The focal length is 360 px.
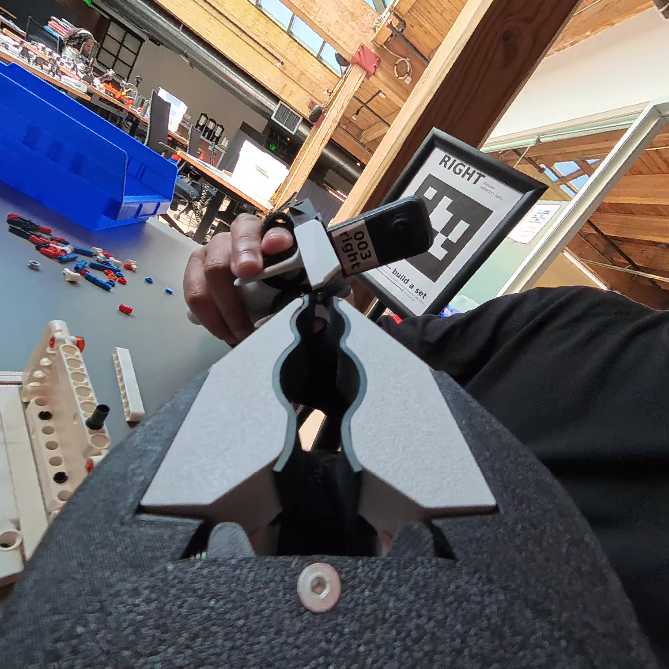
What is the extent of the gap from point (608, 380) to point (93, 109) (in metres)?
5.31

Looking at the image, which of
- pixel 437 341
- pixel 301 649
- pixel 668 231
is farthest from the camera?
pixel 668 231

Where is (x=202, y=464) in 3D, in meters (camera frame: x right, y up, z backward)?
(-0.027, -0.026, -0.070)

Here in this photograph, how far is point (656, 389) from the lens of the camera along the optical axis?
0.916ft

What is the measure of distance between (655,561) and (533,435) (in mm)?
109

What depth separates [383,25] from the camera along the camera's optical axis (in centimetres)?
427.2

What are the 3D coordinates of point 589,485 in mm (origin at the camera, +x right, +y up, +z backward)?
(190, -113, -269)

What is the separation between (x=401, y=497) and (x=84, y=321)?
0.936ft

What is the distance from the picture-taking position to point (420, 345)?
451mm

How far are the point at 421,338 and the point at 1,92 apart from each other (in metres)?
0.52

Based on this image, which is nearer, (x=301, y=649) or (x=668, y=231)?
(x=301, y=649)

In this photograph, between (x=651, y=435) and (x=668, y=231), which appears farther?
(x=668, y=231)

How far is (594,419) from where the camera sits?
292mm

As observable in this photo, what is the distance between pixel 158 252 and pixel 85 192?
11.1 cm

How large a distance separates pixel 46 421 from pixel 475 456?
176 millimetres

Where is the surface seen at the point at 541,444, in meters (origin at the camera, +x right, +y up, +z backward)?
(0.174, -0.093, -0.303)

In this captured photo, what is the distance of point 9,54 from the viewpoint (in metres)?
2.35

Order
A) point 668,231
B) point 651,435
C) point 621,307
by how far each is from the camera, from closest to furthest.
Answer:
point 651,435, point 621,307, point 668,231

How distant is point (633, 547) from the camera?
0.757 feet

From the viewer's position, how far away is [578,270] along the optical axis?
174.13 inches

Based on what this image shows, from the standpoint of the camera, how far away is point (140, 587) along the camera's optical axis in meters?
0.05

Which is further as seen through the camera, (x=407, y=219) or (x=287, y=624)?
(x=407, y=219)

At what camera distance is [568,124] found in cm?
258.9
